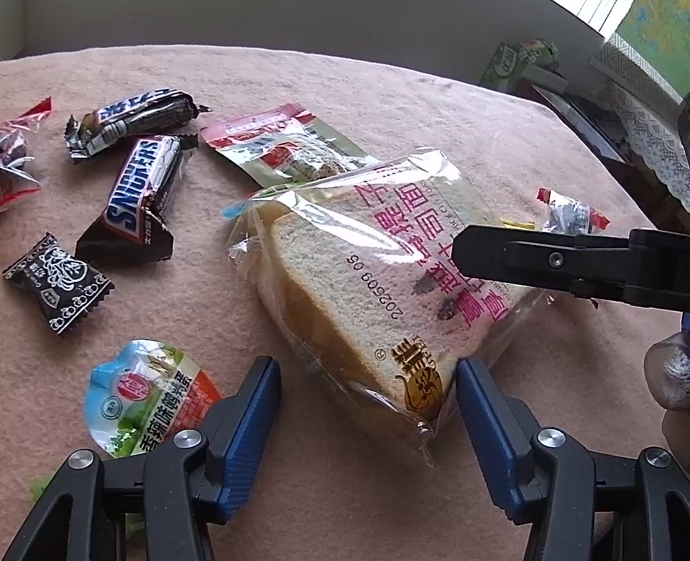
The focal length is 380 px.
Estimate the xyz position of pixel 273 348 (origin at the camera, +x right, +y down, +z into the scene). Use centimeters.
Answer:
(-2.5, 2.4, 13.2)

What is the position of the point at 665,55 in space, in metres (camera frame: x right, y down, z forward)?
(1.215, -0.853, 0.872)

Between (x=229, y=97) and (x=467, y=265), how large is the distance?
0.198 meters

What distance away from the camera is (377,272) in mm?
121

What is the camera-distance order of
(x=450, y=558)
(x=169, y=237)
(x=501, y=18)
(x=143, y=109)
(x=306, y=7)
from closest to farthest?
(x=450, y=558)
(x=169, y=237)
(x=143, y=109)
(x=306, y=7)
(x=501, y=18)

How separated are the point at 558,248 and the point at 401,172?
0.234 ft

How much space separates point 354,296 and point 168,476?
72 mm

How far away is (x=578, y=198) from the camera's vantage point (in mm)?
299

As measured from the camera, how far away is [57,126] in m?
0.166

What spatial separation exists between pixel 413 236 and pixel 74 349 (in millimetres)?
127

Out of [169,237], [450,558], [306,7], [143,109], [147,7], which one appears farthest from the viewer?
[306,7]

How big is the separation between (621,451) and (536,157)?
0.279 meters

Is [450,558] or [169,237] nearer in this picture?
[450,558]

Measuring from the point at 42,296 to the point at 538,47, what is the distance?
3.412ft

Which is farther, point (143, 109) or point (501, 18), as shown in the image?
point (501, 18)

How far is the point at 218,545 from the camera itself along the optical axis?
8.6cm

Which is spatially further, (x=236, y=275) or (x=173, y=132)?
(x=173, y=132)

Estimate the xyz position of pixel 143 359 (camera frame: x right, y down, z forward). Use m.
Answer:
(-0.059, 0.023, 0.099)

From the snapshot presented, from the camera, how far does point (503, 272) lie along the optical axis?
0.385ft

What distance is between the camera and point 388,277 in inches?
4.75

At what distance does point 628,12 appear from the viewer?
28.00 inches

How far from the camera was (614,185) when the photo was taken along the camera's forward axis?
1.179ft

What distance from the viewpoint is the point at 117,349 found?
11.2 centimetres
